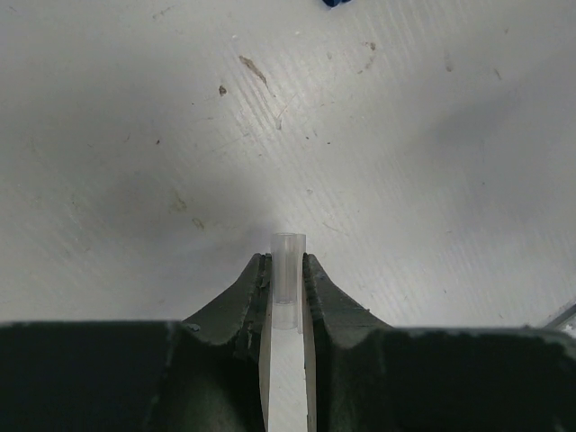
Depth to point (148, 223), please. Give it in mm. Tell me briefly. The range from the camera to point (148, 223) is 158 millimetres.
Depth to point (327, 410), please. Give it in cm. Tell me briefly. Seen from the camera, point (327, 410) lies at a depth of 6.4 centimetres.
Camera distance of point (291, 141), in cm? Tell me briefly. The depth of point (291, 141) is 16.4 centimetres.
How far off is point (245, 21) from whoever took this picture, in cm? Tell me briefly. Point (245, 21) is at a depth of 14.6 centimetres.
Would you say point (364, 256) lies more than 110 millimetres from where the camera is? Yes.
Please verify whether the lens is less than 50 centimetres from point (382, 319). Yes.
